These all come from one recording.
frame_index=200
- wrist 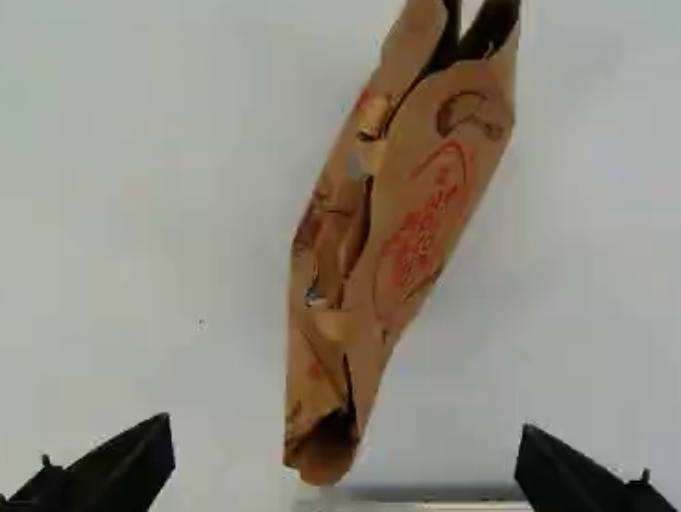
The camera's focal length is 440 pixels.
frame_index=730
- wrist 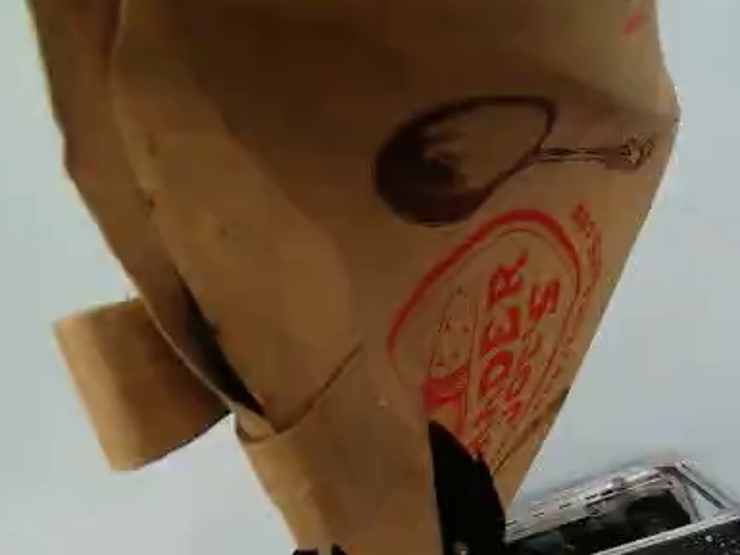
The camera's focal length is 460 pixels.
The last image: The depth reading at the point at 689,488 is 64.1 centimeters.
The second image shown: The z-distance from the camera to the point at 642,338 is 78.2 centimeters.
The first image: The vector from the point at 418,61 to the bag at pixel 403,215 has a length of 12.4 centimeters.
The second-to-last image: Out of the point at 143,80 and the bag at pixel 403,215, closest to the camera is the bag at pixel 403,215.
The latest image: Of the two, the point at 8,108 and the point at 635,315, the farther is the point at 8,108.
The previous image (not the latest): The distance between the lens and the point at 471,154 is 45.3 centimeters.
